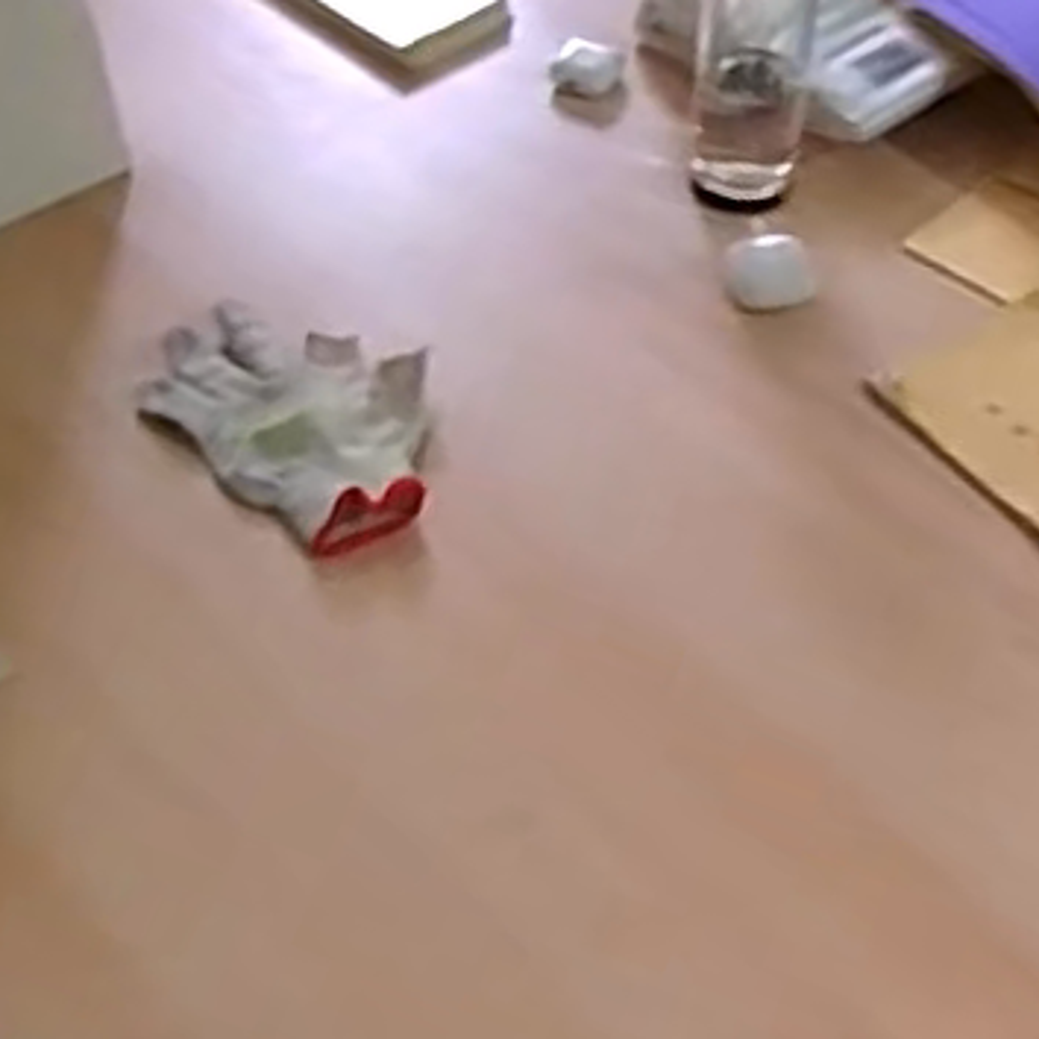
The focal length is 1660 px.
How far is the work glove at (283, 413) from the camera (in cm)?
88.5
